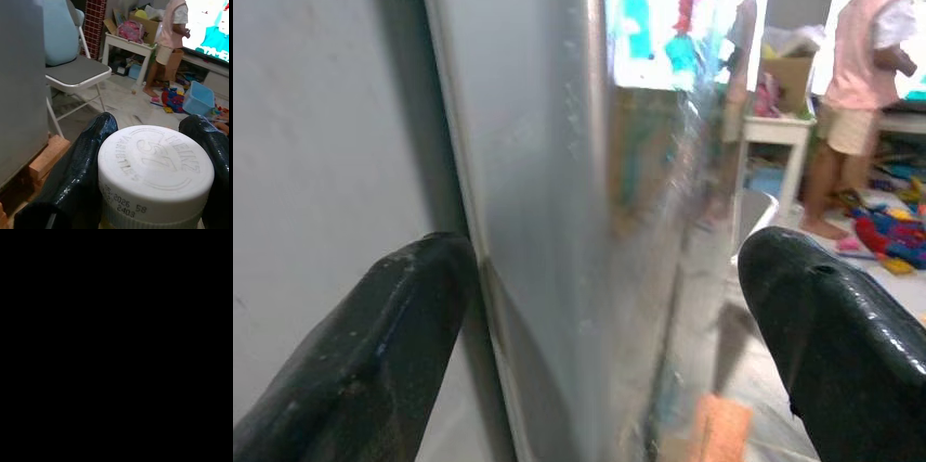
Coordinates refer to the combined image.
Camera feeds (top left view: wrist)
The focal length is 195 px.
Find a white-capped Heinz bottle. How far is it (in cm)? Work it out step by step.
Location: (155, 167)
Edges: (98, 177), (214, 177)
Apparent size = 214 - 98 = 116 px
Physical size: about 3.5 cm
Depth = focal length * physical size / apparent size = 195 * 3.5 / 116 = 5.9 cm
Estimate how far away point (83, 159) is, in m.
0.061
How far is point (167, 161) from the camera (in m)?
0.062
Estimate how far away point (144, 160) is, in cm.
6.2
